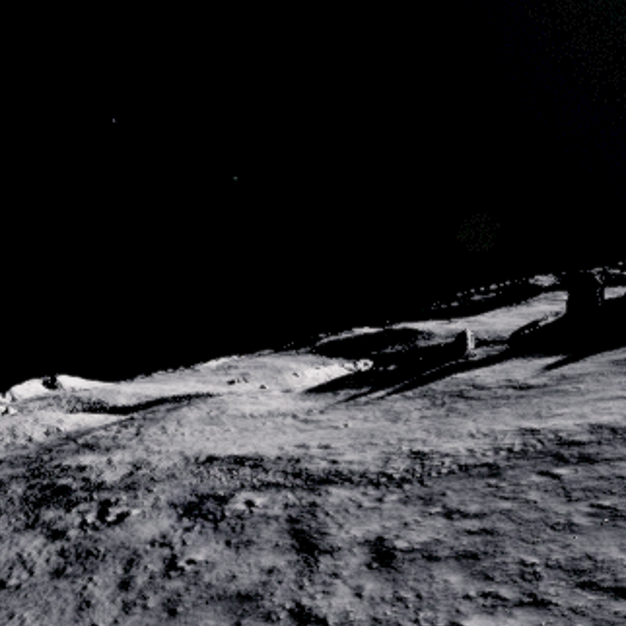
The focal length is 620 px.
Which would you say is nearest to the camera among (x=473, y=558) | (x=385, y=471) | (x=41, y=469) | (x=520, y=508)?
(x=473, y=558)

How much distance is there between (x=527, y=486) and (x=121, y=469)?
18460mm

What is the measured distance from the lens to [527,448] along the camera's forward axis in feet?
55.8

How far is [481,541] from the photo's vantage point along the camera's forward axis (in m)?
10.8

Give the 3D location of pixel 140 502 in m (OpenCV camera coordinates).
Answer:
(-5.58, 6.37, 20.45)

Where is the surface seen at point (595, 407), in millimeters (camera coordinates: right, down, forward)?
(9820, 3390, 20673)

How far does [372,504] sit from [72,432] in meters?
38.6

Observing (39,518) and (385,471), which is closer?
(385,471)

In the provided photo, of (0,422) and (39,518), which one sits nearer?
(39,518)

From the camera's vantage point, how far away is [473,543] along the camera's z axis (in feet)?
35.3

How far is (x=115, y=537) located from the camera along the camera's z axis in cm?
1717

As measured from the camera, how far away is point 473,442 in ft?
64.2

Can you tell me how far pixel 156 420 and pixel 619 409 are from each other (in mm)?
27414

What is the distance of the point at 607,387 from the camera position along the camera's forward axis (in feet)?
79.1

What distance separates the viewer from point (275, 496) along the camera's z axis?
17803 mm

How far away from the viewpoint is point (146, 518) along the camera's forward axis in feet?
60.5

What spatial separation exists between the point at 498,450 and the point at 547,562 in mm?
8658

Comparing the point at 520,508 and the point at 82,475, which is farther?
the point at 82,475

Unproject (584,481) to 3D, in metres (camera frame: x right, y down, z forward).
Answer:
(5.77, 3.64, 12.58)

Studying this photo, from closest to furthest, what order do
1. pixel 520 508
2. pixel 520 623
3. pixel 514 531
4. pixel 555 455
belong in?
pixel 520 623, pixel 514 531, pixel 520 508, pixel 555 455

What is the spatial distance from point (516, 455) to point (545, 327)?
1573 inches

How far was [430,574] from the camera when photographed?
32.7 feet

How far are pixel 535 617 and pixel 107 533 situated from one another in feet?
44.3
